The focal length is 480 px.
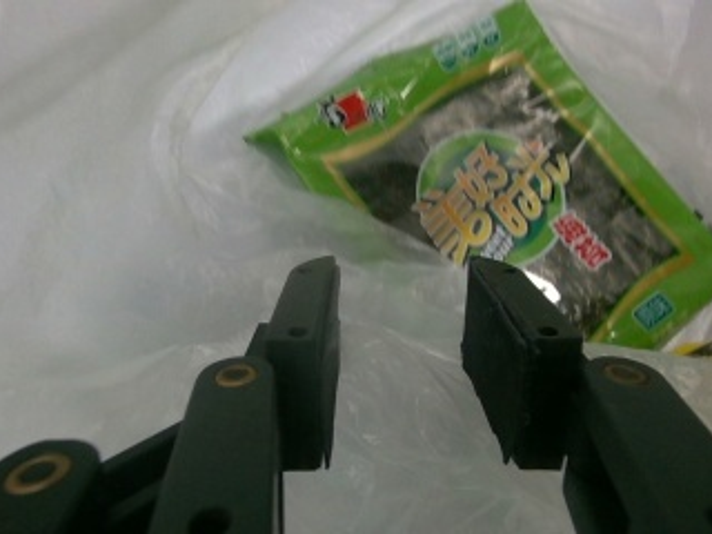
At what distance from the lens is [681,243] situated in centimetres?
15.5

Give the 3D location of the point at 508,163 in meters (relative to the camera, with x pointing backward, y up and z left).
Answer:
(-0.163, 0.035, -0.052)

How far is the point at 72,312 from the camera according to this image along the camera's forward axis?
0.526ft

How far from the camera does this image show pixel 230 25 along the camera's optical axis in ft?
0.634

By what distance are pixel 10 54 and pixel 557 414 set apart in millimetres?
221

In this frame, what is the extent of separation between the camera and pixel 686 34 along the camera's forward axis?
210mm

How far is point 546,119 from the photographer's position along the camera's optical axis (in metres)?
0.167

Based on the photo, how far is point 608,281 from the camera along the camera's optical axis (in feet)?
0.494

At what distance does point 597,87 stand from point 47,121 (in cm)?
21.5

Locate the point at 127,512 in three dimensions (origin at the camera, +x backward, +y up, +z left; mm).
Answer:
(-60, -31, 29)

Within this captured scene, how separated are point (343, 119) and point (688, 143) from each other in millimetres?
144

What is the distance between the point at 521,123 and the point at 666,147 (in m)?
0.073

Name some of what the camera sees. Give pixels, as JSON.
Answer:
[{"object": "clear plastic bag", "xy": [74, 223]}]

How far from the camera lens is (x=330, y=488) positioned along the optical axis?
0.484ft

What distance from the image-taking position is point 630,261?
0.153 meters
